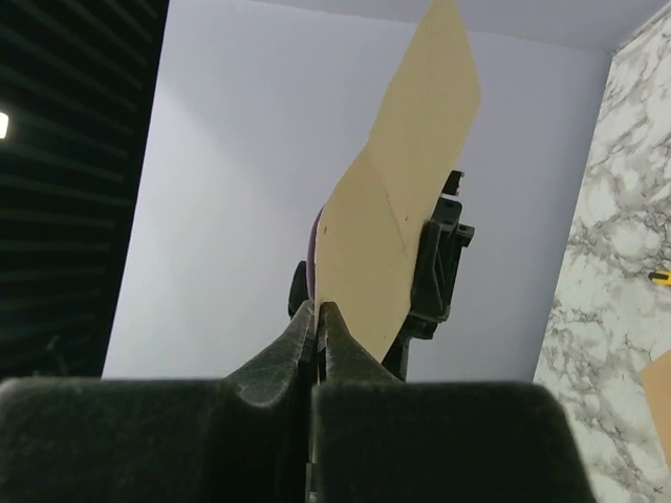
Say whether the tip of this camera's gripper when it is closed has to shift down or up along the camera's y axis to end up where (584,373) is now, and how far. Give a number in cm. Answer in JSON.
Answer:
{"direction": "down", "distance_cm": 16.5}

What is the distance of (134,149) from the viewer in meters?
2.586

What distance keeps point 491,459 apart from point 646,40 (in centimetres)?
88.8

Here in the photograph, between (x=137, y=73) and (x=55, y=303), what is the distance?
4.689 ft

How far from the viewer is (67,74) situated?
197.5cm

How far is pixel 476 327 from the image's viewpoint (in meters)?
0.864

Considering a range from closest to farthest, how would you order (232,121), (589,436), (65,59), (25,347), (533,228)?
(589,436)
(533,228)
(232,121)
(65,59)
(25,347)

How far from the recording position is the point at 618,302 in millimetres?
584

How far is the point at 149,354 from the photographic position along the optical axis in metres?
0.944

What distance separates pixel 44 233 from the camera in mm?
2131

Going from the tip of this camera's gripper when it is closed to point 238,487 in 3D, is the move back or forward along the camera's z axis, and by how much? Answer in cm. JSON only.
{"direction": "back", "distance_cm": 10.3}

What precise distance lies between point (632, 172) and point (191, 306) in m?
0.876

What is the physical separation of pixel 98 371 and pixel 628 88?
10.457 feet

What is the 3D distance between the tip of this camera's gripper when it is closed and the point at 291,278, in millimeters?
761

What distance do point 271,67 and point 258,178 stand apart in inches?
9.55

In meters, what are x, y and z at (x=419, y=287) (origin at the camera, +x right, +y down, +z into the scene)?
(0.052, 0.021, 0.266)

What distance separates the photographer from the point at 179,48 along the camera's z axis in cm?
91.0

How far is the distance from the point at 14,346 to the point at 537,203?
250.6 centimetres

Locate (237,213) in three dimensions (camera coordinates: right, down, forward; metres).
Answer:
(-0.224, -0.091, 0.909)

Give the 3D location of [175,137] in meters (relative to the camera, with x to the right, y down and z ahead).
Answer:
(-0.367, -0.263, 0.919)

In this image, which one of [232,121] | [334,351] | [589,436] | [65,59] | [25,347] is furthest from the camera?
[25,347]

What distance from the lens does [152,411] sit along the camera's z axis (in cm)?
3.2

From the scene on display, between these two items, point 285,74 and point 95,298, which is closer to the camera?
point 285,74

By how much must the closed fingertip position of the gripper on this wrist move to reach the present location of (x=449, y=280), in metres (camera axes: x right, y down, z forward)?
(0.087, 0.000, 0.154)

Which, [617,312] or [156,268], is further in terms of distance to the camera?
[156,268]

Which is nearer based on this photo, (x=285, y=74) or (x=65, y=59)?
(x=285, y=74)

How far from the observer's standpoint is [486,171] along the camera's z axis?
85.0 cm
